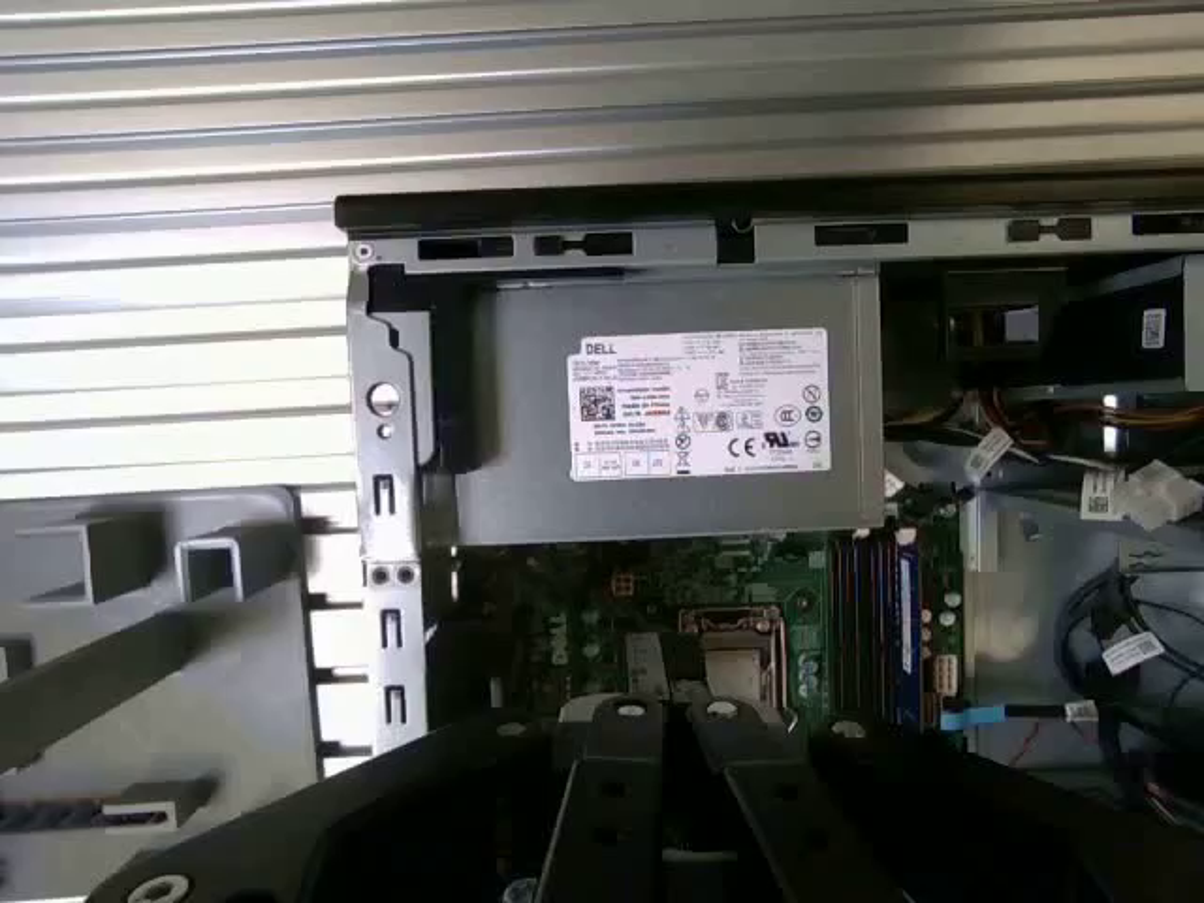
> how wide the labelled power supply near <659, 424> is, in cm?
roughly 7.7 centimetres
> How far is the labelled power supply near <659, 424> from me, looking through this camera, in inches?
roughly 8.8 inches
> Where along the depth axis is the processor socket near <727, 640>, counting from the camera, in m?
roughly 0.368 metres
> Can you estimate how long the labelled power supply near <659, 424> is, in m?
roughly 0.122 metres
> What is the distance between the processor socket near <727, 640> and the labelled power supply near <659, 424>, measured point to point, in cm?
roughly 18.2 centimetres
